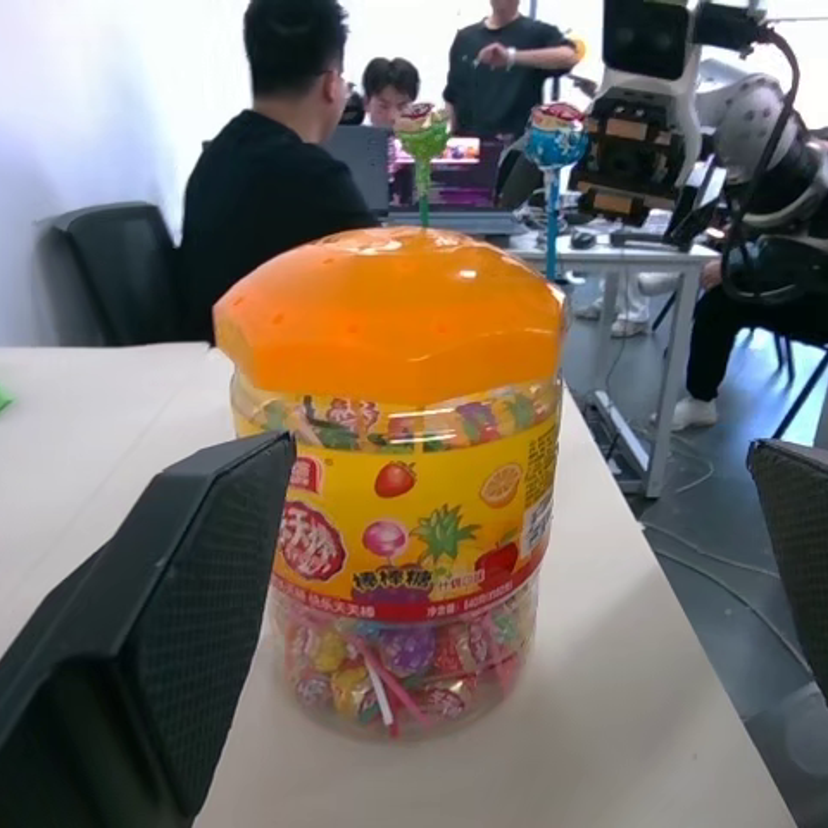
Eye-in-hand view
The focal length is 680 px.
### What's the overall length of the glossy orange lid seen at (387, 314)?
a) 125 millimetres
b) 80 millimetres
a) 125 millimetres

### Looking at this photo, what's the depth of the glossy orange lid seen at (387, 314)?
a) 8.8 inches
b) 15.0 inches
a) 8.8 inches

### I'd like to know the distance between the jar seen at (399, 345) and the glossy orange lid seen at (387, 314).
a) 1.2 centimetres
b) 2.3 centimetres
a) 1.2 centimetres

